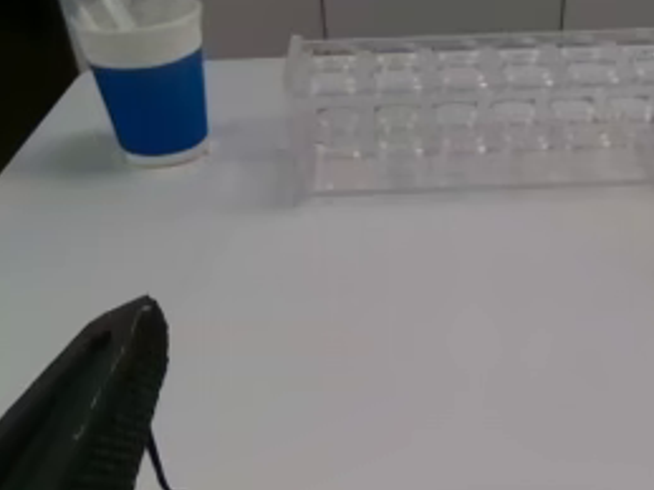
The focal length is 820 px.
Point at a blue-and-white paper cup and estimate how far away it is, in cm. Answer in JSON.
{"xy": [142, 59], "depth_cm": 48.2}
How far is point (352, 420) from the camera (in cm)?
34.7
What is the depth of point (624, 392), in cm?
35.5
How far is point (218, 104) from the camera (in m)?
0.604
